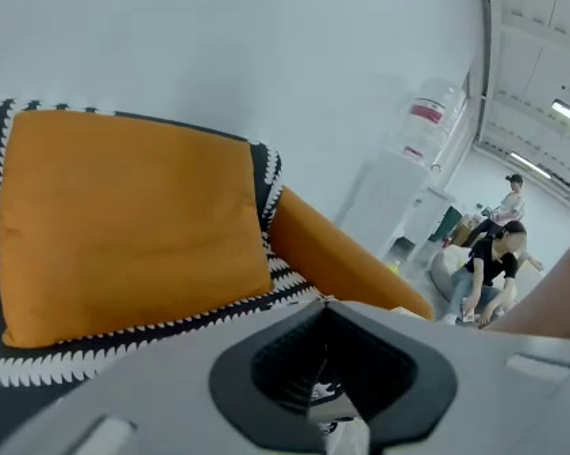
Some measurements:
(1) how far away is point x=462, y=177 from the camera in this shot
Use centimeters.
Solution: Point x=462, y=177 has a depth from the camera of 360.1 cm.
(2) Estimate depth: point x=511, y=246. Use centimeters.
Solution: Point x=511, y=246 lies at roughly 99.0 cm from the camera.
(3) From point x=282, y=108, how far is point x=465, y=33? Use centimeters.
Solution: Measured in 3D, the distance from point x=282, y=108 to point x=465, y=33 is 205.5 cm.
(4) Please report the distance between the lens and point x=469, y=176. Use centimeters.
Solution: The camera is separated from point x=469, y=176 by 349.2 cm.
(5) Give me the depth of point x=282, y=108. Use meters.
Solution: Point x=282, y=108 sits 0.655 m from the camera.
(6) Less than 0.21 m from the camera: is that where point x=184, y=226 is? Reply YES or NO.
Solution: NO
